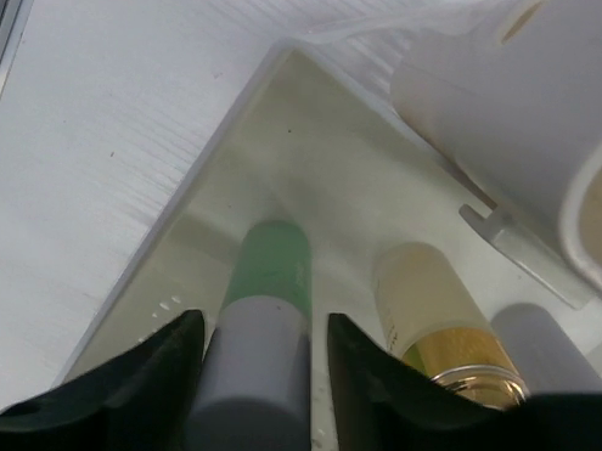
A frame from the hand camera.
1. In this photo, which way should my eyes move to go from the gold-capped bottle at column 434, row 320 to the grey cap at column 253, row 387, right or left?
[1] right
[2] left
[2] left
2. If the picture were mirrored horizontally, on which side of the gold-capped bottle at column 434, row 320 would the grey cap at column 253, row 387 show up, left or right?
[1] right
[2] left
[1] right
